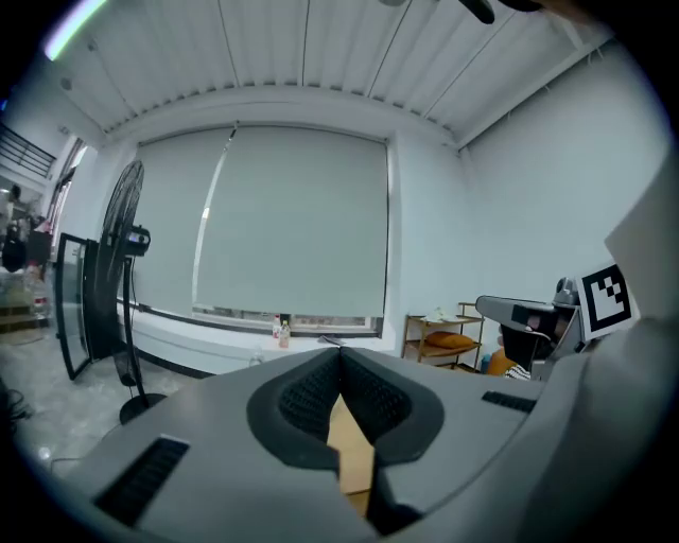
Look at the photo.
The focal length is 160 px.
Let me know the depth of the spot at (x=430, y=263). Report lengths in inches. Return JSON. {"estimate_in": 56.4}
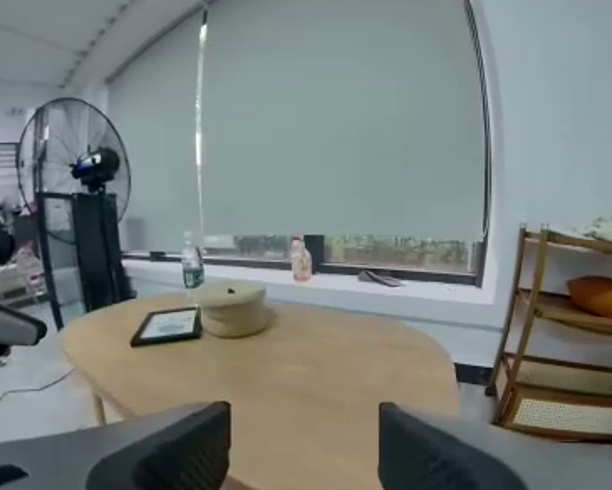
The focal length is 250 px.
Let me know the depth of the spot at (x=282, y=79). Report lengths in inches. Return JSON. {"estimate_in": 57.8}
